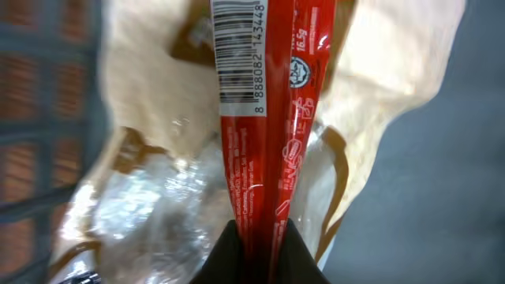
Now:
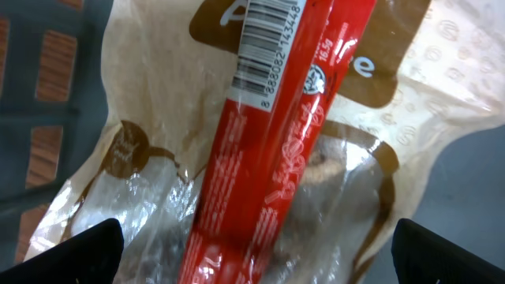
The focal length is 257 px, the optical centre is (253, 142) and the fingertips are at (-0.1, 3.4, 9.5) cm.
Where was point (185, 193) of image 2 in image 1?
[179, 181]
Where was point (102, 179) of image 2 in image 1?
[112, 177]
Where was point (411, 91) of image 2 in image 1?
[344, 80]
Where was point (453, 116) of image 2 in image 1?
[382, 99]
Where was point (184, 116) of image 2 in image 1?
[170, 118]
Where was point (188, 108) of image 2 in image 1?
[172, 112]
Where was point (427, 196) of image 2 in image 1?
[376, 167]
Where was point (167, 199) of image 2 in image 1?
[164, 188]
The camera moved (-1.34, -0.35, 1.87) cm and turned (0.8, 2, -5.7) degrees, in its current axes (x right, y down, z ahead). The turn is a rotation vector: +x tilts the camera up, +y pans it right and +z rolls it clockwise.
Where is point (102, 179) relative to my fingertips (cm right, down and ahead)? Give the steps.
Same point in image 1: (112, 177)
Lens distortion: small, but the shift is too small to rely on once the turn is undone
Estimated depth ≈ 10.6 cm
Right of the camera = (x − centre x) × depth / focal length = (102 − 253) × 10.6 / 257 = -6.2 cm
Down from the camera = (y − centre y) × depth / focal length = (179 − 142) × 10.6 / 257 = 1.5 cm
Offset = (right, down, depth) − fingertips = (-6.2, 1.5, 10.6) − (-0.1, 3.4, 9.5) = (-6.1, -1.9, 1.1) cm
Is that point where the fingertips would close? no
